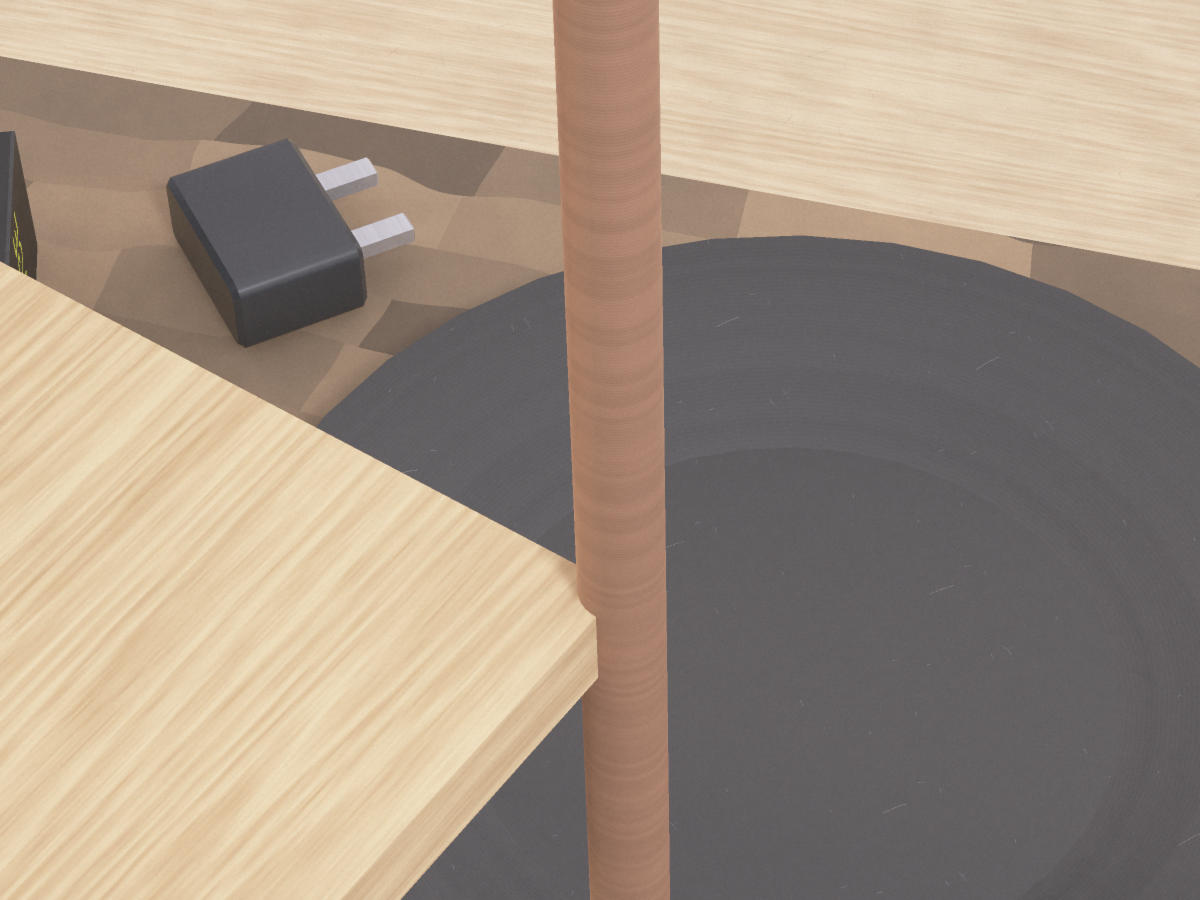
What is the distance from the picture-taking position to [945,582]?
756 mm

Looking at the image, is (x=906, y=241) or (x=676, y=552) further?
(x=906, y=241)

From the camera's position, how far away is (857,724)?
73.0 centimetres

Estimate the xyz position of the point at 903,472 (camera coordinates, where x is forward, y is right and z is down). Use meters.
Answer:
(0.778, 0.069, 0.005)

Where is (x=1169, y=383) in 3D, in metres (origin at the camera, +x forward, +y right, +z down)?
(0.774, 0.128, -0.015)

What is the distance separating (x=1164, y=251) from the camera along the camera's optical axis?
1.694 metres

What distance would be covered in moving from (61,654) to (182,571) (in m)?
0.019

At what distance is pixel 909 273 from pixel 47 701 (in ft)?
1.384

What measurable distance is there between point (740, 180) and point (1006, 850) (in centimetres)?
105.1

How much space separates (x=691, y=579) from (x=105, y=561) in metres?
0.347

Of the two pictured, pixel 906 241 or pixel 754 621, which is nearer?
pixel 754 621

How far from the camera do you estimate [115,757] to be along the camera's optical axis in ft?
1.314

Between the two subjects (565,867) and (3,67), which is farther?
(3,67)

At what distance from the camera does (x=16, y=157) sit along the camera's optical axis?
0.810 metres

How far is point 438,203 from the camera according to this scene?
0.847m

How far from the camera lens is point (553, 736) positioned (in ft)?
2.394

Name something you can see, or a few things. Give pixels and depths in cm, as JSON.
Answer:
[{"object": "charger", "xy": [277, 238], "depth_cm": 80.9}]

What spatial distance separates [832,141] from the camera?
5.751 ft
